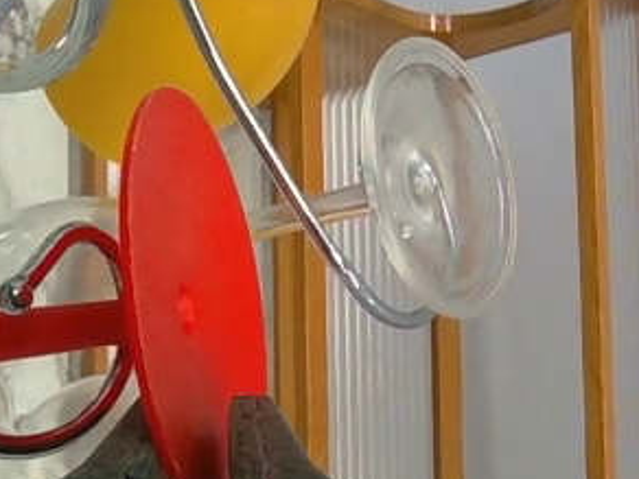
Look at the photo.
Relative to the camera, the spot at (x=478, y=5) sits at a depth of 27.9 in.
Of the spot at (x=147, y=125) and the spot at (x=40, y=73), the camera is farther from the spot at (x=40, y=73).
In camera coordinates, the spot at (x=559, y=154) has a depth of 24.8 in.
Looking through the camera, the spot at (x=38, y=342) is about 5.6 in away.
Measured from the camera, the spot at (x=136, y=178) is 5.0 in away.
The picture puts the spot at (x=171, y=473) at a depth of 4.5 in.
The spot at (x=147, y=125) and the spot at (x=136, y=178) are 0.5 in apart.
